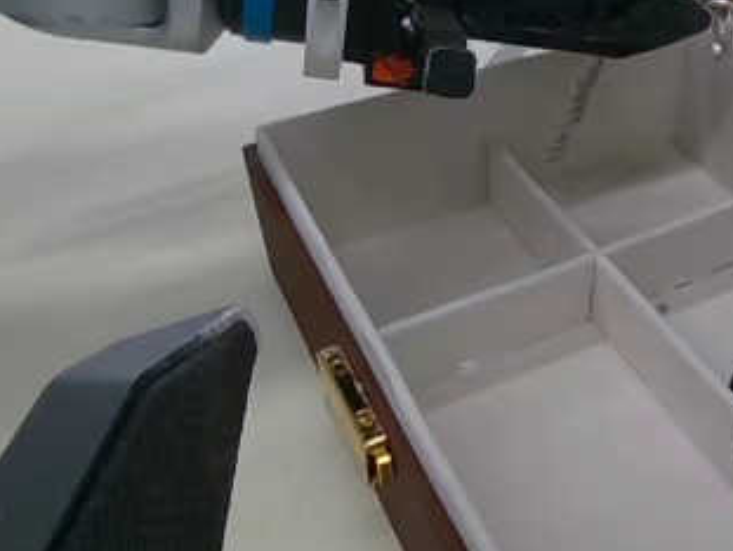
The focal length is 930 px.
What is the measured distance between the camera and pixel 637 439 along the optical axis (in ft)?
0.795

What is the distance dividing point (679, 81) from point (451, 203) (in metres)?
0.097

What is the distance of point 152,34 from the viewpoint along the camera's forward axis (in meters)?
0.257

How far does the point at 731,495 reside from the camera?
0.736 feet

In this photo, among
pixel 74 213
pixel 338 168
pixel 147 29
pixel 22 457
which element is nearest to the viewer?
pixel 22 457

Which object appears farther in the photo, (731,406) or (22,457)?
(731,406)

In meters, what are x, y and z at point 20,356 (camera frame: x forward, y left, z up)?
(0.305, 0.107, -0.026)

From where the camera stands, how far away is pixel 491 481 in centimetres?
24.2

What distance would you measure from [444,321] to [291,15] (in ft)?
0.308

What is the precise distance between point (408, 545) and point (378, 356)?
4.9 centimetres

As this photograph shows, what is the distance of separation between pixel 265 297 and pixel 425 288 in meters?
0.054

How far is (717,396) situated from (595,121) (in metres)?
0.129

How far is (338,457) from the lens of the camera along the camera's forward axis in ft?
0.849

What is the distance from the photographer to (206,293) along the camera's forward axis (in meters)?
0.319

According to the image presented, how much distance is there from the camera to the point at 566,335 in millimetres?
273

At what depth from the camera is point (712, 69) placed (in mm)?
311

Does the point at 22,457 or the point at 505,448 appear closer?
the point at 22,457

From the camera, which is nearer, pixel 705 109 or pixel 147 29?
pixel 147 29

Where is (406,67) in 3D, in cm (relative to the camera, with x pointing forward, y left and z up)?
(26.0, -1.1, 5.8)

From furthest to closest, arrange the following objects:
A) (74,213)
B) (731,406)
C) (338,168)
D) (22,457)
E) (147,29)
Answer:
(74,213) > (338,168) > (147,29) > (731,406) > (22,457)

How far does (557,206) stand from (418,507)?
12.8 centimetres

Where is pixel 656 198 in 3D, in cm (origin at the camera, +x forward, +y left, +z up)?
(31.9, -10.3, 2.7)

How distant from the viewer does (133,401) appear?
0.075m
